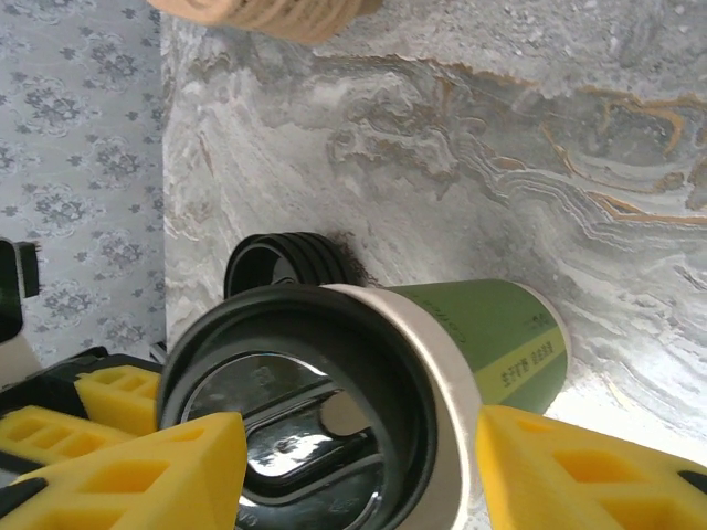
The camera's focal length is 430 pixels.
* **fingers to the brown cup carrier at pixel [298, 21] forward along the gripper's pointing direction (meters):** 0.16
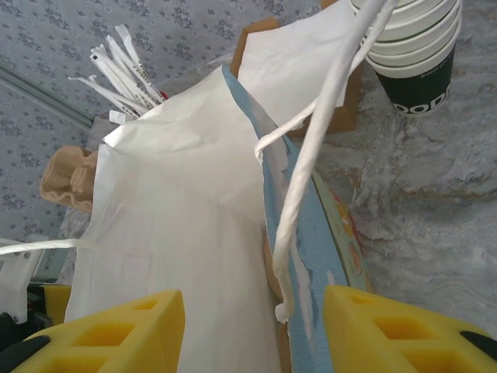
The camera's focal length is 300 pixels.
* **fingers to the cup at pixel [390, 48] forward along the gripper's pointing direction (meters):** 0.23
